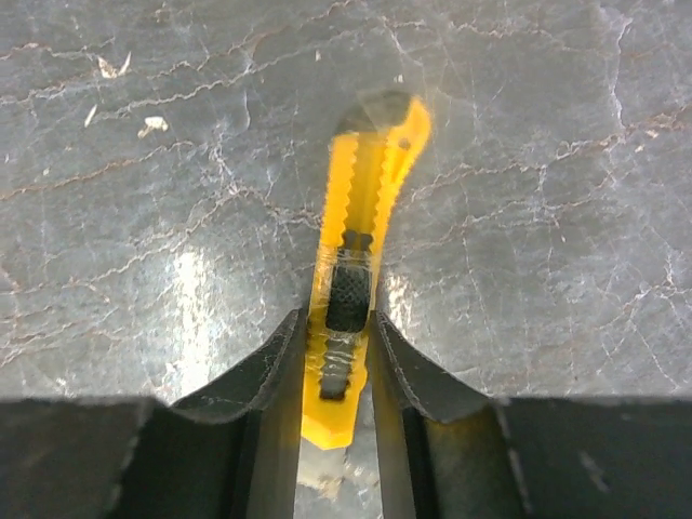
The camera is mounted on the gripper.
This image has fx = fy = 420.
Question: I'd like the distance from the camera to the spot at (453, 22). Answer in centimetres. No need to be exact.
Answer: 15

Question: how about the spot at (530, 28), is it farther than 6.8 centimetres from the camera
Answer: Yes

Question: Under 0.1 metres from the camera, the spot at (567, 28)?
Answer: No

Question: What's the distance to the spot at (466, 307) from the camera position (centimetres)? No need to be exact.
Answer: 16

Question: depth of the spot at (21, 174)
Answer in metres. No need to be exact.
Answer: 0.15

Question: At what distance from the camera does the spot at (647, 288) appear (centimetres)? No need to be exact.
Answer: 16

